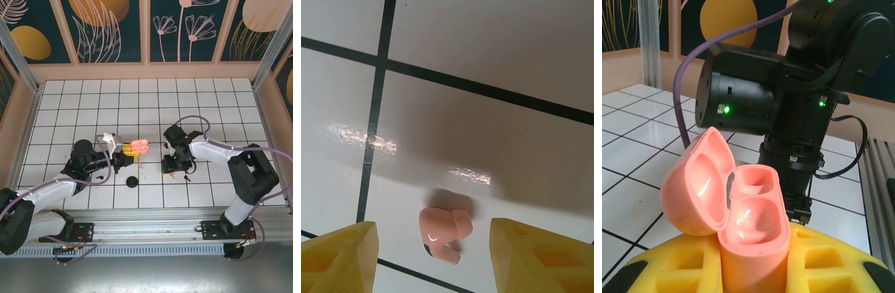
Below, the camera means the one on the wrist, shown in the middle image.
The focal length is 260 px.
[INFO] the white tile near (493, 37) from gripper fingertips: 0.07 m
